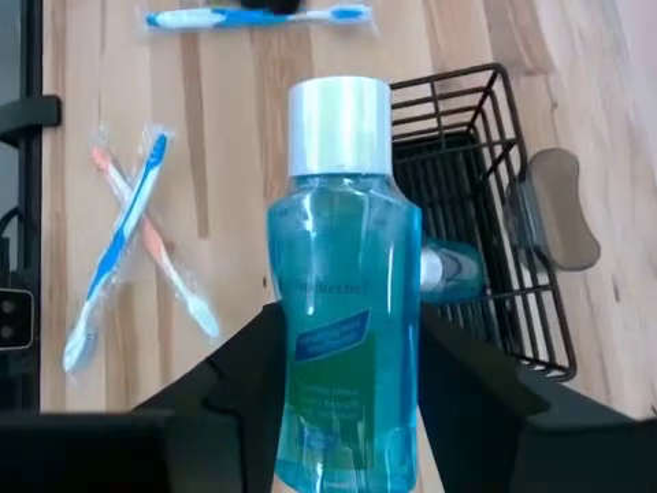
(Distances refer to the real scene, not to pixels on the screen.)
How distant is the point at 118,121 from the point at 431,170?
251 mm

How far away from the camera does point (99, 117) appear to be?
14.01 inches

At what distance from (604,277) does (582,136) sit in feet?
0.319

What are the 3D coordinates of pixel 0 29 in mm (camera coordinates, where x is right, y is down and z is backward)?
(-953, -630, -1239)

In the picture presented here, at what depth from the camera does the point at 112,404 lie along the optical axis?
0.318 meters

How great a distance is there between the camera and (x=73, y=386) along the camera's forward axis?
323 mm

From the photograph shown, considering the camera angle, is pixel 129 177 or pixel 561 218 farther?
pixel 129 177

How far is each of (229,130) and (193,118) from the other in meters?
0.032

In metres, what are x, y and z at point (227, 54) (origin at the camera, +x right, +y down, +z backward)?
(-0.081, -0.154, -0.352)

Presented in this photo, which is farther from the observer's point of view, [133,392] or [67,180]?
[67,180]

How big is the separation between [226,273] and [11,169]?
46.62 inches

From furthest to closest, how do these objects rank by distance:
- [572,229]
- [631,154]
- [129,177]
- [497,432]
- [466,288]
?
[129,177] → [631,154] → [466,288] → [572,229] → [497,432]

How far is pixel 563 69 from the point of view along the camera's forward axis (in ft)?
1.055

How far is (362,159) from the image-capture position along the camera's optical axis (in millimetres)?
91

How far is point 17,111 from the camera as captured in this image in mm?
356

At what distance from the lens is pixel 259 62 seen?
34.8cm

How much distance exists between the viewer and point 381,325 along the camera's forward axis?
0.091 metres
